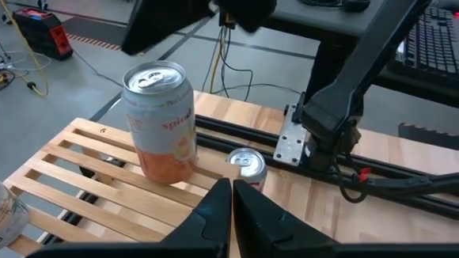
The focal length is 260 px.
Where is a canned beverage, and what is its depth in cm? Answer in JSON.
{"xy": [159, 91], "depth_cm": 21.1}
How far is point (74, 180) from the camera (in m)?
0.297
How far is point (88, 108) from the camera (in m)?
2.037
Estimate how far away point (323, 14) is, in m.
0.681
